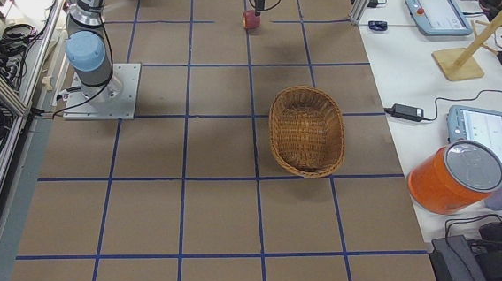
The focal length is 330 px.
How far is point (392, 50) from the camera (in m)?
1.440
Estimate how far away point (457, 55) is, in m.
1.392
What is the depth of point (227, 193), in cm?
103.6
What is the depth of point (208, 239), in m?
0.969
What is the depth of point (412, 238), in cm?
96.4
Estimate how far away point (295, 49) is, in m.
1.340
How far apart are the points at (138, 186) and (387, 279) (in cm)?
77.7
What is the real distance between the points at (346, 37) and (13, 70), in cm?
198.8
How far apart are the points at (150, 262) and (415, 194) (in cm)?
86.7
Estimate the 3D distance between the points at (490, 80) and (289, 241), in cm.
112.7
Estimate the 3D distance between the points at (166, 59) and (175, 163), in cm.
46.0
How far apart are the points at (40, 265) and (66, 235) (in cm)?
10.1
